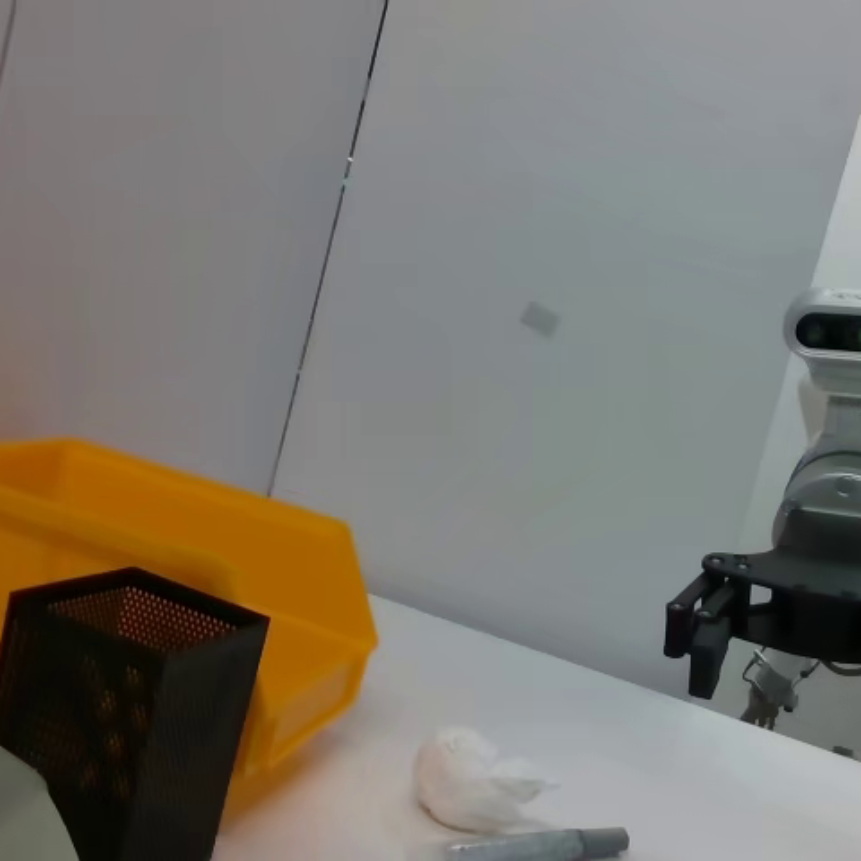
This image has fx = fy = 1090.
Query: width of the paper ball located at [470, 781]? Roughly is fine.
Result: I'd estimate 7 centimetres.
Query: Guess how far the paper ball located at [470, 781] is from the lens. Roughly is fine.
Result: Around 59 centimetres.
